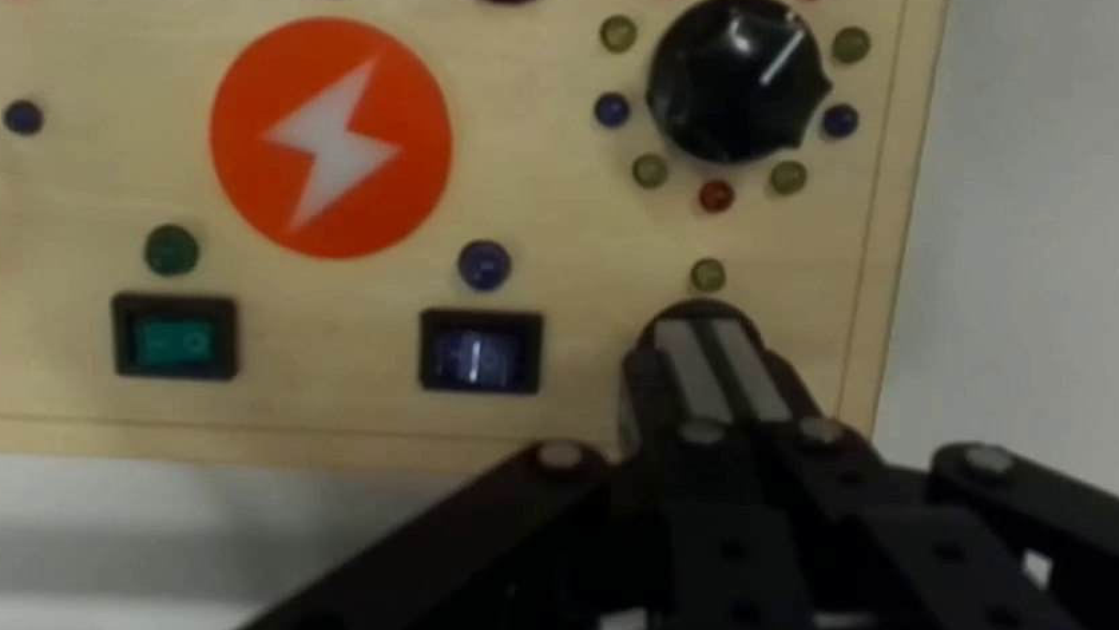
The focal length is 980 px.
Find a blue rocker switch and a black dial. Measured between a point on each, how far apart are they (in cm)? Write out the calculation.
Blue rocker switch: pixel (480, 353), depth ≈ 16.7 cm
Black dial: pixel (735, 80), depth ≈ 14.2 cm
Difference in the image plane ≈ 5.6 cm
Depth difference = 16.7 − 14.2 = 2.5 cm
Straight-line distance = √(difference in the image plane² + depth difference²) = √(5.6² + 2.5²) = 6.1 cm
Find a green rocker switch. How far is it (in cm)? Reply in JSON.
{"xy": [175, 340], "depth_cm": 16.8}
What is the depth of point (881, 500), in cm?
11.4
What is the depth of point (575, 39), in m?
0.154
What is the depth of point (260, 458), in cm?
17.7
